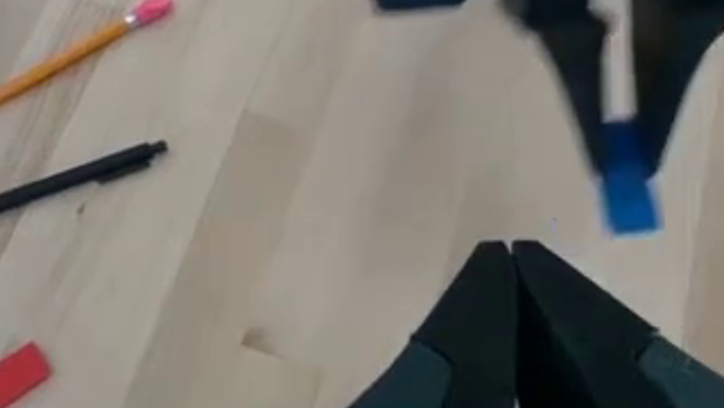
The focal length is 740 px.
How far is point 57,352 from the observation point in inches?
16.26

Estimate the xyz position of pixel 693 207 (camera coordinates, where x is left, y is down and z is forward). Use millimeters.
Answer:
(-201, 2, 427)

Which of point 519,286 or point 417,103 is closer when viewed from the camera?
point 519,286

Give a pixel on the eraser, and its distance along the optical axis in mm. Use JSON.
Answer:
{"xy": [632, 200], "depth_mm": 275}

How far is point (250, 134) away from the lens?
44.7 cm

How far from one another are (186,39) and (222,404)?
0.219m

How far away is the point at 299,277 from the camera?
0.421 m

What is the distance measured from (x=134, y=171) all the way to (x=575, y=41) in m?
0.285

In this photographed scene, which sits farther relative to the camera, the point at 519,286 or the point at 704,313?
the point at 704,313

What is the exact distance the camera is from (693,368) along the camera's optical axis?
2.65 inches

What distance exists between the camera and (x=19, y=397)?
1.330 feet

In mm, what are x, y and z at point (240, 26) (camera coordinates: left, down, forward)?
(75, -112, 468)

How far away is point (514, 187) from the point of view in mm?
434

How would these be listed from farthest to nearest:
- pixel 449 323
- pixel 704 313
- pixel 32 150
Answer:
pixel 32 150, pixel 704 313, pixel 449 323

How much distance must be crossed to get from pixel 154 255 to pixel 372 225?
0.121 m

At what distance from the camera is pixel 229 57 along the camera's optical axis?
46.2cm

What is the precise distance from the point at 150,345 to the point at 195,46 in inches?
7.11

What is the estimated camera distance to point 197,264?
16.71 inches
